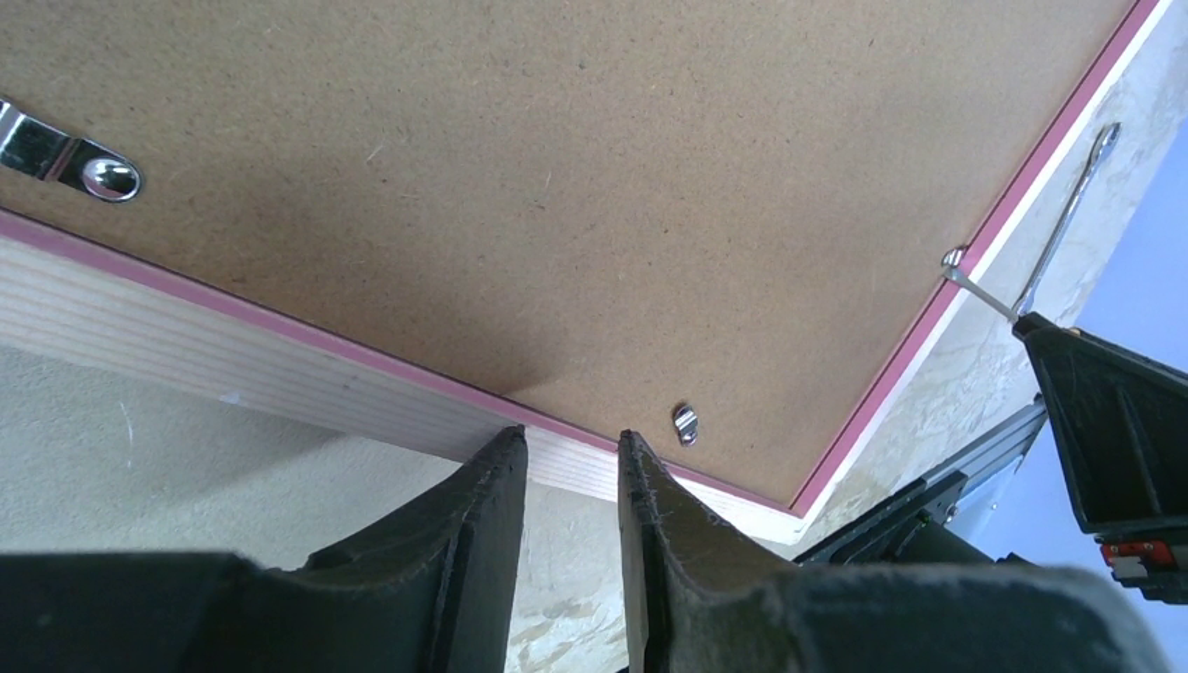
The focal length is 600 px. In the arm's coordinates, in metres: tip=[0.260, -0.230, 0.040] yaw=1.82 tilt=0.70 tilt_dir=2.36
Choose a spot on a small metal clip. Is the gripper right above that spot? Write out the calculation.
Small metal clip: at (59, 157)
Where the gripper would land: (532, 405)
Offset right in the image: about -0.075 m
Offset up in the image: about 0.075 m
Image right, in the arm's axes = (cos(yaw), sin(yaw)) = (cos(1.82), sin(1.82)) = (-0.247, 0.969)
Image up, in the arm's axes = (-sin(yaw), cos(yaw)) = (-0.969, -0.247)
Move = offset right * image right + offset up * image up = -0.075 * (-0.247, 0.969) + 0.075 * (-0.969, -0.247) = (-0.054, -0.091) m
New position = tip + move = (0.260, -0.230) + (-0.054, -0.091) = (0.206, -0.321) m
Distance to move = sqrt((-0.054)^2 + (-0.091)^2) = 0.106 m
Lined up (within 0.02 m)? 0.106 >= 0.02, so no
